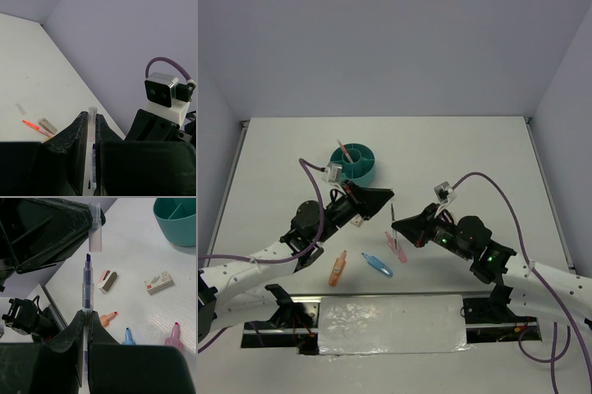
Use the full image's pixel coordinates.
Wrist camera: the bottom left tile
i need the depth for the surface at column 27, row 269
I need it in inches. From the lens, the surface at column 27, row 269 is about 6.0 in away.
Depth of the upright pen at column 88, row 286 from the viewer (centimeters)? The z-distance from the camera to the upright pen at column 88, row 286 is 13.3 cm.
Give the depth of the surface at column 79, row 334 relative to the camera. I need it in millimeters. From the lens, the surface at column 79, row 334 is about 92 mm away.
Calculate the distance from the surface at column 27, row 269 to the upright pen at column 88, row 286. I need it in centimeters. Going straight from the surface at column 27, row 269 to the upright pen at column 88, row 286 covers 6.5 cm.
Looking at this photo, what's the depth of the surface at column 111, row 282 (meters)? Relative to the camera, the surface at column 111, row 282 sits at a depth of 0.448 m.
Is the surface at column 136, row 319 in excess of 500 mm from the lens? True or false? false
